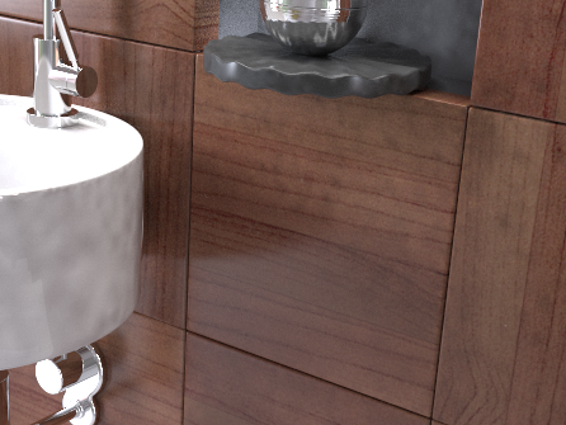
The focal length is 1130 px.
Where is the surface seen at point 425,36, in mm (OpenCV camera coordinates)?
(145, -179, 1154)

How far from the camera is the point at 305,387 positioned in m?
1.20

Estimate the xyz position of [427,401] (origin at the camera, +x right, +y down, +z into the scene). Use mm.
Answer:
(143, 188, 1111)

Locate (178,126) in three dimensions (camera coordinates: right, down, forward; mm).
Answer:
(-113, -93, 1217)

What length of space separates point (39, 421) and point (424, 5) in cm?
67

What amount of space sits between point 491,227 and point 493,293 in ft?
0.21

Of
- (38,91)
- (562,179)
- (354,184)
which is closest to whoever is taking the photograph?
(562,179)

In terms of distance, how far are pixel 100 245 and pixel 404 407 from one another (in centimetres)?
34

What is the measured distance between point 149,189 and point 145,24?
0.18 metres

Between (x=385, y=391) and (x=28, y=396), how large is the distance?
56cm

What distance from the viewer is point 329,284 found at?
45.2 inches

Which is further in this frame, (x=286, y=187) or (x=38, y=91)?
(x=38, y=91)

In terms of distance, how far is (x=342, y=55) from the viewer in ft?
3.57

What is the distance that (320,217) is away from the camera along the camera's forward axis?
44.7 inches

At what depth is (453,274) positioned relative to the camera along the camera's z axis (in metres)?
1.06

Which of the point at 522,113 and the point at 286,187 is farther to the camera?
the point at 286,187

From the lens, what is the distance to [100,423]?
140 centimetres

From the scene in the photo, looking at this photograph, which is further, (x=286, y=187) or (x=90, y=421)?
(x=90, y=421)

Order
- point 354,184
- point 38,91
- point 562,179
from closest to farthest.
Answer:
point 562,179
point 354,184
point 38,91

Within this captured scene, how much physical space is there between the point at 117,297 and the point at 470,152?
370 millimetres

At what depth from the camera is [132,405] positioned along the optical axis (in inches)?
53.6

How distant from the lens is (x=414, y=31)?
116 cm

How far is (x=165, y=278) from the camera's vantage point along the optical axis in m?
1.28
